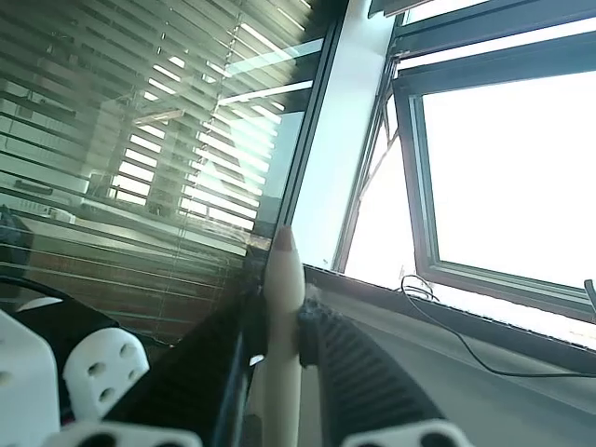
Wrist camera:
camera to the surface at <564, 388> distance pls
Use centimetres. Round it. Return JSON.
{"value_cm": 38}
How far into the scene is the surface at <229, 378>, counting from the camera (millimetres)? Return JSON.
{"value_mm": 90}
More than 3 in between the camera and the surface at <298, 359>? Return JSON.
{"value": true}
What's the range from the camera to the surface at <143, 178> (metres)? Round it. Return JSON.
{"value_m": 0.66}
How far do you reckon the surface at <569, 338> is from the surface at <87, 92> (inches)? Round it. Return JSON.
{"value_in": 26}
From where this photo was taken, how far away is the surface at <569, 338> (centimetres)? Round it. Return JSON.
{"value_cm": 41}
